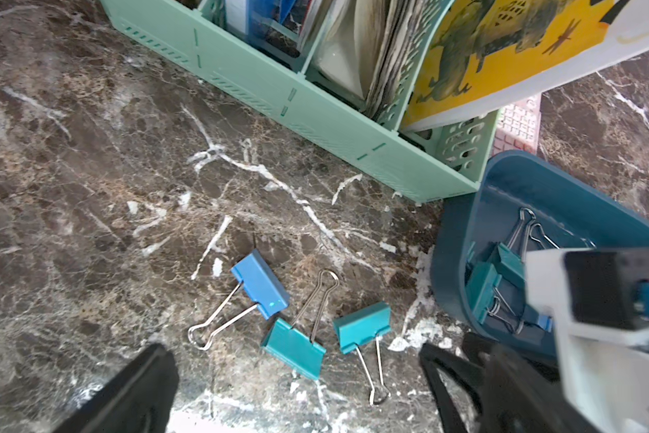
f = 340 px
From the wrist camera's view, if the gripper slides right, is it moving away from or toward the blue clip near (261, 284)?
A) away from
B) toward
A

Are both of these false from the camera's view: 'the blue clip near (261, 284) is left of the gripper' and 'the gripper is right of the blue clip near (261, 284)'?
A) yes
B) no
B

